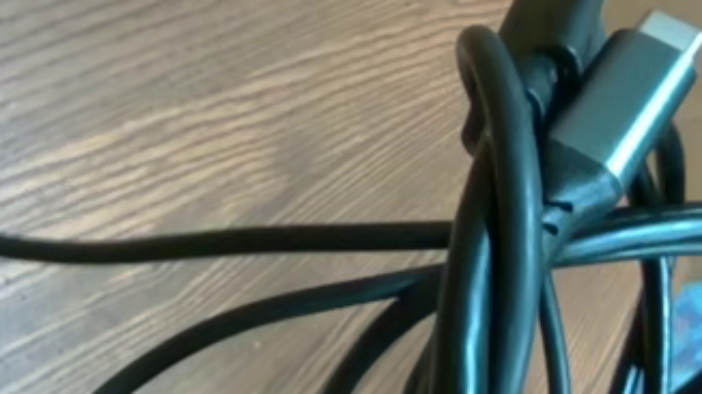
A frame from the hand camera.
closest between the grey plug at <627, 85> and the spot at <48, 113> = the grey plug at <627, 85>
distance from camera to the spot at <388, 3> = 57.7 cm
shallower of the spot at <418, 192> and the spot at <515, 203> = the spot at <515, 203>
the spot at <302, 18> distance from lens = 50.4 cm
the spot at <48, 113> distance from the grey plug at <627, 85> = 33.0 cm
